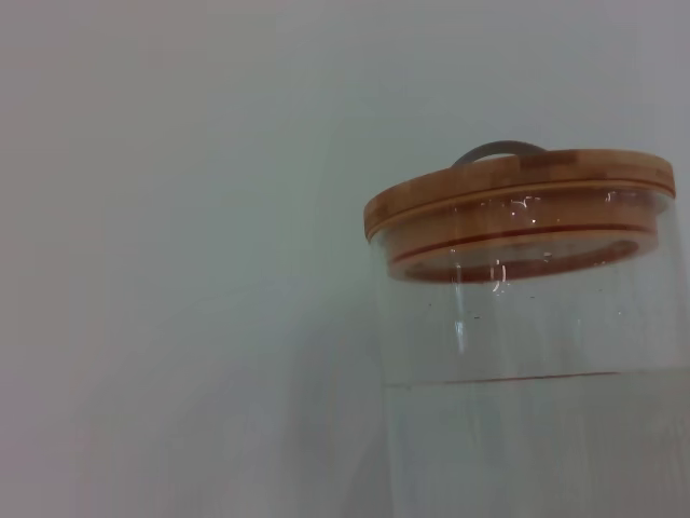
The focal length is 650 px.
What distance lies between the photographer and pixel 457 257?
0.957ft

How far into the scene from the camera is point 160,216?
1.412 feet

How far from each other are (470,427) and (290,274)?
0.17 metres

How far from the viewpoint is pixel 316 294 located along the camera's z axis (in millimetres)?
428

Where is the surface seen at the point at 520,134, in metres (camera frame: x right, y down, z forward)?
(0.131, -0.093, 0.475)

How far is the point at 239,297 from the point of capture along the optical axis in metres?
0.42

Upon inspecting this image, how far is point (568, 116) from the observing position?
0.48 m

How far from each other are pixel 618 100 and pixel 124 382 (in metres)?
0.40

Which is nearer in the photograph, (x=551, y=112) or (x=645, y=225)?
(x=645, y=225)

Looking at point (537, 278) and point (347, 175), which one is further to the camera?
point (347, 175)

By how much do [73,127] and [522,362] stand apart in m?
0.33

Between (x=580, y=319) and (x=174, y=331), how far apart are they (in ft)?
0.79

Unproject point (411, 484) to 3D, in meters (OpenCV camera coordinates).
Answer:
(0.036, 0.108, 0.323)

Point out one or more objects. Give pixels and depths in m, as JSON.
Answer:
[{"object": "wooden lid", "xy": [518, 194], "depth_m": 0.268}]

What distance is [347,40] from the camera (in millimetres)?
477

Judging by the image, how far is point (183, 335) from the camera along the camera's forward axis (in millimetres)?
413

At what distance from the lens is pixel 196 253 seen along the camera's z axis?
426mm

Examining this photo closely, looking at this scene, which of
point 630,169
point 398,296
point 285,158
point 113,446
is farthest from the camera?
point 285,158
